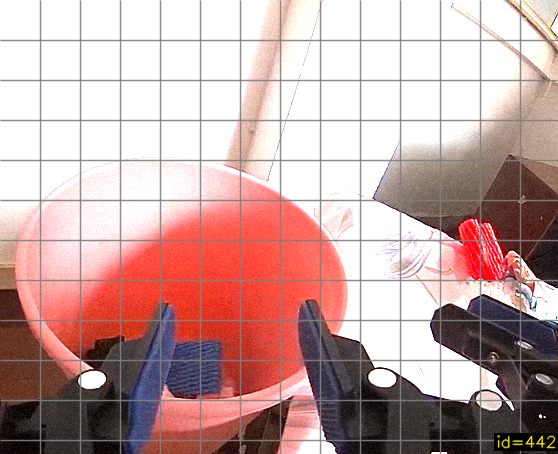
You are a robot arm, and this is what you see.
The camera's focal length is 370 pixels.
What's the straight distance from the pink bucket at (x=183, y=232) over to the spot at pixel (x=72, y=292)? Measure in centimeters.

roughly 12.1cm

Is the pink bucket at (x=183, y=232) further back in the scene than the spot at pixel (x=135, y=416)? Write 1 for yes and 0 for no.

1

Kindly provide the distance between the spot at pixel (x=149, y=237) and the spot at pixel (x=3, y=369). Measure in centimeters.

roughly 52.3cm

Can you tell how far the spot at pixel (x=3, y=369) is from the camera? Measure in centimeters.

roughly 52.7cm

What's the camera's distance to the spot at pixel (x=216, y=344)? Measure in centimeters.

roughly 32.3cm

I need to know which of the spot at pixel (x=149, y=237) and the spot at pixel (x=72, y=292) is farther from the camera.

the spot at pixel (x=149, y=237)

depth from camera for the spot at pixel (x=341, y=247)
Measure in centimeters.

roughly 33.3cm

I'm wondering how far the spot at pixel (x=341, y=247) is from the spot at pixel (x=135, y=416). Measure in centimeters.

roughly 27.7cm

